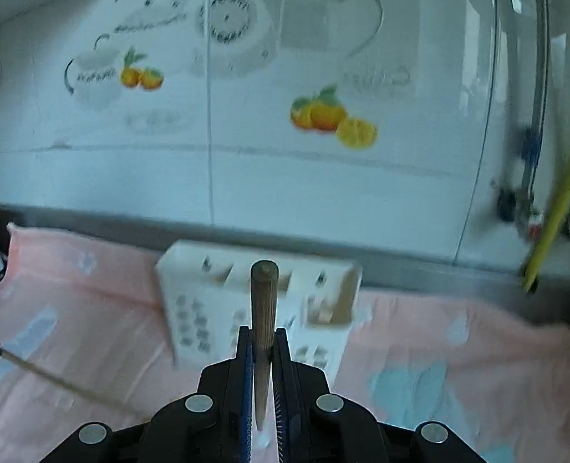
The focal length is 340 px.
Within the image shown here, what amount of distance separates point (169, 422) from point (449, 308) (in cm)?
42.1

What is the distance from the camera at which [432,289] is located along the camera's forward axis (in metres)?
0.405

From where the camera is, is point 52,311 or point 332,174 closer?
point 332,174

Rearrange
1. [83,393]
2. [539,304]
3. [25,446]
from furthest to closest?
1. [539,304]
2. [83,393]
3. [25,446]

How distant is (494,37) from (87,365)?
0.621m

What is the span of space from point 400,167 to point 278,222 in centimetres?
16.7

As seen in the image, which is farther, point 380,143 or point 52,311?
point 52,311

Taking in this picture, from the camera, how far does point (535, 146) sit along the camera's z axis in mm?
294

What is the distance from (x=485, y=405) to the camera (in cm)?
32.8

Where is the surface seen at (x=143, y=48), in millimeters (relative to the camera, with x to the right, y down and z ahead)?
(-172, -234, 360)

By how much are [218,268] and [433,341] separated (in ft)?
0.985

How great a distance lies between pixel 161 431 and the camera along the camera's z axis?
6.3 centimetres

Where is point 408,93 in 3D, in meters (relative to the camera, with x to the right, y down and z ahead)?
(0.138, -0.153, 0.339)

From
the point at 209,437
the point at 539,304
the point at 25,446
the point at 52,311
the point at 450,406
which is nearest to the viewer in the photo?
the point at 209,437

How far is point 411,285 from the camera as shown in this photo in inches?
16.12

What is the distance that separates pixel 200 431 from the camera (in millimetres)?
69

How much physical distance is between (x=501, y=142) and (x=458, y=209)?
0.333 ft

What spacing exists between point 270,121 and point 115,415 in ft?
1.227

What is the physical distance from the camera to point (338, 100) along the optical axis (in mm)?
358

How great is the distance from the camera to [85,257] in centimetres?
47.6

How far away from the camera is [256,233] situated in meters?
0.449

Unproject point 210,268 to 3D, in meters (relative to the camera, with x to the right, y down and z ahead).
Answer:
(-0.080, 0.039, 0.359)
